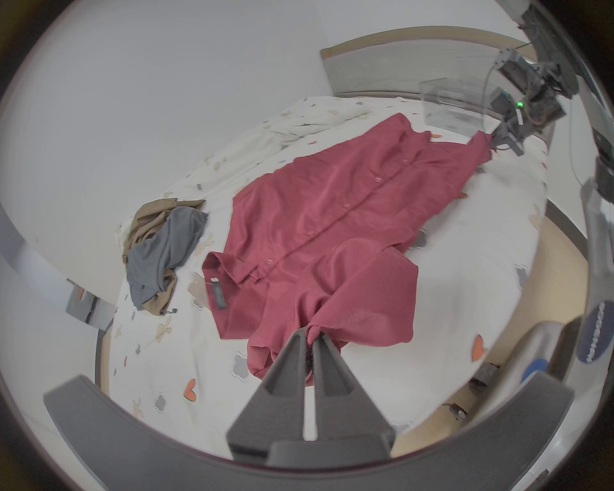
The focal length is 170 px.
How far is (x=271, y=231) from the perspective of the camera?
0.346 meters

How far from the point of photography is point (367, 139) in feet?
1.326

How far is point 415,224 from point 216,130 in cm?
121.4

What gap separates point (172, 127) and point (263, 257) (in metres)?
1.122

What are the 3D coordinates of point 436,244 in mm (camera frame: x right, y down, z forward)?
(201, -2, 216)

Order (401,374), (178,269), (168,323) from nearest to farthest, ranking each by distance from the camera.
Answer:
1. (401,374)
2. (168,323)
3. (178,269)

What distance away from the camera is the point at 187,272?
39.0 centimetres

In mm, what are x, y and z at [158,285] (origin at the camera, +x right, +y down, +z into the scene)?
(-415, 110, 360)

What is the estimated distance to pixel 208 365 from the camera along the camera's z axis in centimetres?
22.7

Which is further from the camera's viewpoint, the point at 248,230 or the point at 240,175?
the point at 240,175

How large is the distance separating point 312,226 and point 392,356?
0.250m

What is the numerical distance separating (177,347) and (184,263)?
0.244 metres

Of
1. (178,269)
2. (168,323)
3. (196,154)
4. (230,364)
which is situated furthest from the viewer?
(196,154)

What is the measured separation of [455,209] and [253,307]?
0.385m

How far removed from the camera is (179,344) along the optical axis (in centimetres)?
27.1

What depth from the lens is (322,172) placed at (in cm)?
41.0

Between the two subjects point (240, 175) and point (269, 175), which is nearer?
point (269, 175)

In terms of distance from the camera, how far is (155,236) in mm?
378

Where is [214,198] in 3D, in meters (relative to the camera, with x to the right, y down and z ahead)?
(-0.386, -0.199, 0.621)

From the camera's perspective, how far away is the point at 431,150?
312 mm

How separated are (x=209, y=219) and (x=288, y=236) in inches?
14.60

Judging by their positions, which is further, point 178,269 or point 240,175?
point 240,175

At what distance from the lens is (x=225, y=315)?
237 millimetres
